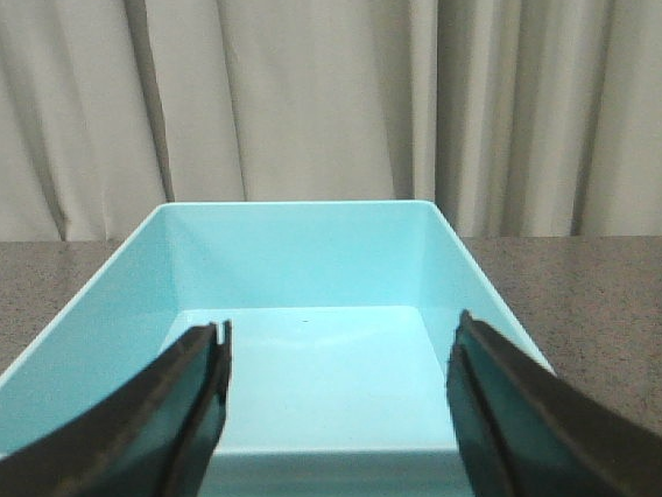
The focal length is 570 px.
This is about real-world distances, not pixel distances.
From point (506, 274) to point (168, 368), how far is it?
567 millimetres

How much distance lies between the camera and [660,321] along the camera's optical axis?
1.703ft

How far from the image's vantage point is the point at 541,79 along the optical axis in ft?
2.210

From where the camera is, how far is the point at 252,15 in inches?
24.75

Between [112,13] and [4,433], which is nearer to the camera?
[4,433]

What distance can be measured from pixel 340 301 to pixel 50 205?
1.349 ft

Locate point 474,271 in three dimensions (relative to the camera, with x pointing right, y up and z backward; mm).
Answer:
(90, -14, -360)

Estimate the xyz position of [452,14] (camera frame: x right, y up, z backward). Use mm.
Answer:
(138, 265, -641)

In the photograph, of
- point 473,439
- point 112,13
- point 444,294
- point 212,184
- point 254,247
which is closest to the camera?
point 473,439

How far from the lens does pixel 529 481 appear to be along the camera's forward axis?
0.276 ft

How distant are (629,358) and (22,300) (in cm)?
54.9

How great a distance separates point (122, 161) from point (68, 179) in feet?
0.259

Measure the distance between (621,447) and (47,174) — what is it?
0.744m

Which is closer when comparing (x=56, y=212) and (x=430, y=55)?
(x=430, y=55)

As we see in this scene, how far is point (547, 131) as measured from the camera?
68.4 cm

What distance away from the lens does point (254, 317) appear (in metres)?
0.519

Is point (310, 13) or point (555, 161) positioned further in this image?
point (555, 161)

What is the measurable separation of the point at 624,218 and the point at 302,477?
642mm

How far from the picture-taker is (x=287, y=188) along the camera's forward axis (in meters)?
0.700

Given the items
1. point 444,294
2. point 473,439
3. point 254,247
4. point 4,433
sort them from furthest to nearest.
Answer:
point 254,247, point 444,294, point 4,433, point 473,439

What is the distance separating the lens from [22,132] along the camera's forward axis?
66.9cm

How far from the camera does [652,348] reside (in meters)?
0.476

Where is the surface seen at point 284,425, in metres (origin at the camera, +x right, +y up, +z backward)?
(-0.030, -0.116, -0.382)
